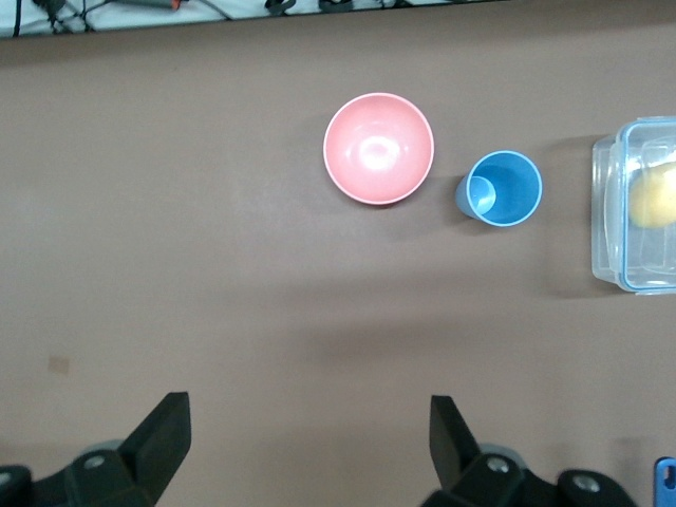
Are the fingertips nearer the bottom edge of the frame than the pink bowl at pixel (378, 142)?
Yes.
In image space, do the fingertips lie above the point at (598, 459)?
Yes.
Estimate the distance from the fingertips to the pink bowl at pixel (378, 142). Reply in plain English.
It's 43.6 cm.
